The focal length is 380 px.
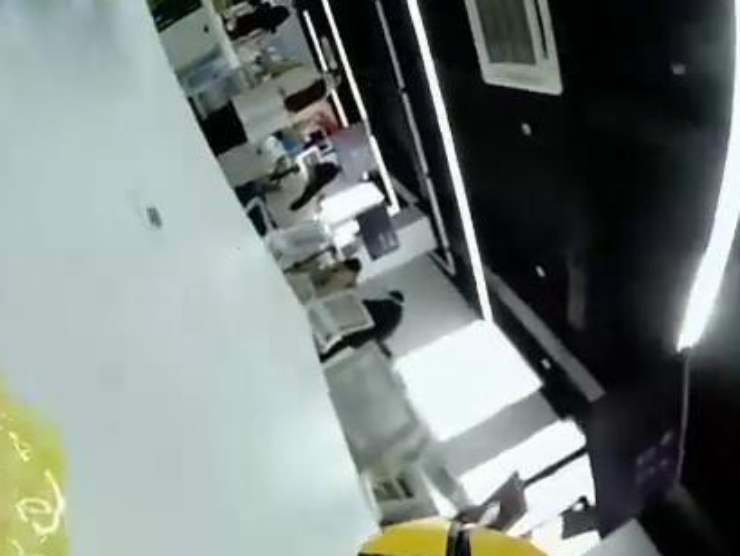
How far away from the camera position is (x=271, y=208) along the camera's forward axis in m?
2.760

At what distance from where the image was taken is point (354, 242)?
3883mm

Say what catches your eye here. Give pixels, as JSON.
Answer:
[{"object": "flat yellow block", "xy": [0, 495]}]

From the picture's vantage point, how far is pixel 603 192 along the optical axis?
7.667 feet

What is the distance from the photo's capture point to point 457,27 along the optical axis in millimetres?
2998

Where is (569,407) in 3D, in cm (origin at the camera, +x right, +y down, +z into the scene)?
(262.4, 169.0, 436.5)

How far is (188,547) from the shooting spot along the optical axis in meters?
0.220

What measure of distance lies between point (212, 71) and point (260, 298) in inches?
107.41

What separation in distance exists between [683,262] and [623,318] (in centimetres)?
98.0

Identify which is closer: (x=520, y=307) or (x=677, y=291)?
(x=677, y=291)

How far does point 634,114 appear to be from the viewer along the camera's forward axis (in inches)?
67.91

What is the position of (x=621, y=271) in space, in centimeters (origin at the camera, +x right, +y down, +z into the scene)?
(191.0, -11.2, 248.9)

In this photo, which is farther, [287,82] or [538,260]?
[538,260]

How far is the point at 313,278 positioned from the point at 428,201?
3.386 m

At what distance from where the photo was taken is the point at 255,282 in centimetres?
87.2

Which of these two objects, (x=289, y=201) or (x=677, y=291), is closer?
(x=677, y=291)

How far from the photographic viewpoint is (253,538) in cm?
30.7

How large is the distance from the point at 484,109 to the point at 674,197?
2.054 metres
